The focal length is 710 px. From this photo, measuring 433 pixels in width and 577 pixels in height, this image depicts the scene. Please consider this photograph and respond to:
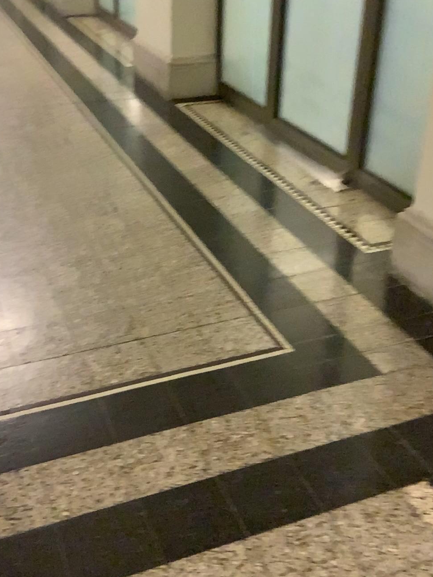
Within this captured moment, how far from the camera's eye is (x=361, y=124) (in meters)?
3.43

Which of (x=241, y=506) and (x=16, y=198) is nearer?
(x=241, y=506)

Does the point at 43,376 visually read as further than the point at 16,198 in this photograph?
No

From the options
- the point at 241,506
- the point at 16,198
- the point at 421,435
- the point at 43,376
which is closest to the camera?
the point at 241,506

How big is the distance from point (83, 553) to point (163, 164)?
8.06 ft

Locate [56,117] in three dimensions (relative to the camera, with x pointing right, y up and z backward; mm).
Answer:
(-1003, 1068, -4381)

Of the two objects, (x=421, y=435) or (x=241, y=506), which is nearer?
(x=241, y=506)

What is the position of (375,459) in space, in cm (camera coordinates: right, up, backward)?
(41, -44, -188)

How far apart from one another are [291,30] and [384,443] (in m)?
2.82

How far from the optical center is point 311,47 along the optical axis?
3758mm

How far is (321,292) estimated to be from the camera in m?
2.62

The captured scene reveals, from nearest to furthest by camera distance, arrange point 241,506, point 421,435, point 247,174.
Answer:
point 241,506 → point 421,435 → point 247,174

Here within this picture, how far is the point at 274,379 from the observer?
2.18m

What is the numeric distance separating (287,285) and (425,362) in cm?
59

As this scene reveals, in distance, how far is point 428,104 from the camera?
7.89ft

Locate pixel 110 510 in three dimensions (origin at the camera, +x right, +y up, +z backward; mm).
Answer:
(-250, -519, -1722)

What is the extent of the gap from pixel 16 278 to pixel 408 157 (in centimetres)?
174

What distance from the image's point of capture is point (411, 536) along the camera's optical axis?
1657 millimetres

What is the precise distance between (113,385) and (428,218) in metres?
1.27

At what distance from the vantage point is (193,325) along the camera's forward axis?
241 cm

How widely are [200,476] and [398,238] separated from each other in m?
1.27

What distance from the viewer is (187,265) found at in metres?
2.77

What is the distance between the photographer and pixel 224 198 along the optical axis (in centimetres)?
334
